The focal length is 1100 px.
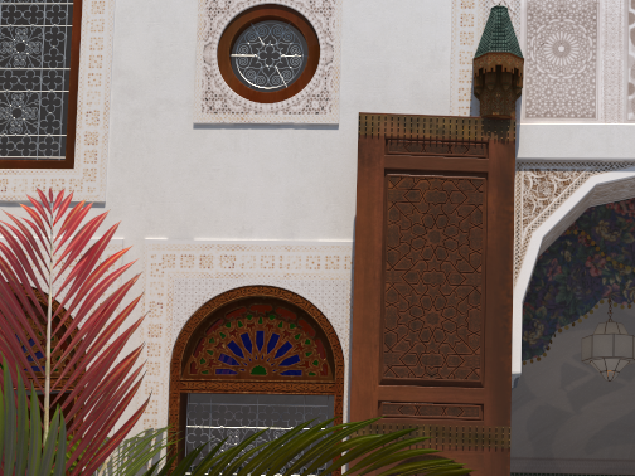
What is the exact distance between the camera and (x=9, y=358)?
320 cm

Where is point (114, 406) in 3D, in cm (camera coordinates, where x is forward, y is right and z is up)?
(318, -58, -48)

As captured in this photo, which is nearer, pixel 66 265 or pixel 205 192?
pixel 66 265

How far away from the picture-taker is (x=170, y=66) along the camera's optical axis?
4.45m

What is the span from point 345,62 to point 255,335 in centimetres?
109

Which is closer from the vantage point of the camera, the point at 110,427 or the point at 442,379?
the point at 110,427

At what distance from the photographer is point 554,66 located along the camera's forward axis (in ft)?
13.9

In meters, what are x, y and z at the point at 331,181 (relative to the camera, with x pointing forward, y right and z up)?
(4.24, 0.06, 0.20)

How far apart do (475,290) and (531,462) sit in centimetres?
244

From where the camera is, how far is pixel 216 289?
4.17 m

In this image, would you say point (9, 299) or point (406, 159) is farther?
point (406, 159)

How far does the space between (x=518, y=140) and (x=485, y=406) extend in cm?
100

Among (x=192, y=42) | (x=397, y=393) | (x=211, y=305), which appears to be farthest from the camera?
(x=192, y=42)

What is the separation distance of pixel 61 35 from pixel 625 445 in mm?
4156

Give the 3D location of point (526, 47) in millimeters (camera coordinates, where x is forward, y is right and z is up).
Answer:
(4280, 781, 698)

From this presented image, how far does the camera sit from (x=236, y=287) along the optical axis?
4.17 m

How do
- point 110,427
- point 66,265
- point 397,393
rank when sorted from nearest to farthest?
point 110,427 < point 66,265 < point 397,393

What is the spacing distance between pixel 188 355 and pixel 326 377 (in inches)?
20.6

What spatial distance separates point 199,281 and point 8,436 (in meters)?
1.37

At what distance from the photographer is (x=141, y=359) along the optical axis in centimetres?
414

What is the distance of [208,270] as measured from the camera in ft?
13.8

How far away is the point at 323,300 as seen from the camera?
13.5 feet

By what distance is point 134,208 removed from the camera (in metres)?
4.31
